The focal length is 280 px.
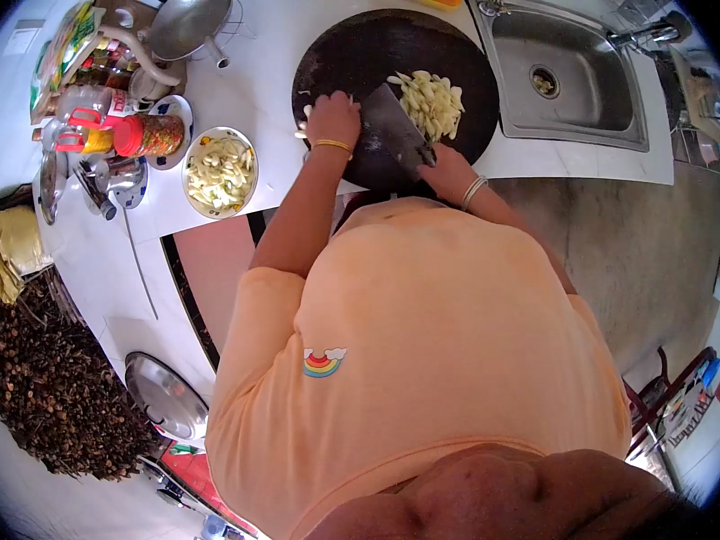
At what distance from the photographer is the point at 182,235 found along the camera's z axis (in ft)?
2.23

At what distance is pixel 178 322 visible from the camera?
722mm

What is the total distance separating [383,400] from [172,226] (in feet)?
2.44

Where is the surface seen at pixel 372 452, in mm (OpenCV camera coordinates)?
(9, 114, 145)

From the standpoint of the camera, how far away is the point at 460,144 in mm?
438

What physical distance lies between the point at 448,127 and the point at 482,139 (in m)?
0.07

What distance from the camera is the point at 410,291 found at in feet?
0.67

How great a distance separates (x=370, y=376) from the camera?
0.17 metres

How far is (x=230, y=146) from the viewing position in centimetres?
49.0

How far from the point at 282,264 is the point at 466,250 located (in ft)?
0.70

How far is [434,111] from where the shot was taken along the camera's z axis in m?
0.40

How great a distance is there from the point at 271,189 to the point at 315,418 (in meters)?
0.50

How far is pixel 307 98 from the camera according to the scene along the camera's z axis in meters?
0.43

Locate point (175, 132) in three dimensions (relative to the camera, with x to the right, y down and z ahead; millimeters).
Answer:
(-412, -313, 465)

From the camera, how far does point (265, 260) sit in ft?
1.09

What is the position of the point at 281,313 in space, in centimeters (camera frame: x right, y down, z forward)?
(-7.9, 4.4, 26.8)

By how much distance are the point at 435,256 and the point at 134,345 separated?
1185 millimetres
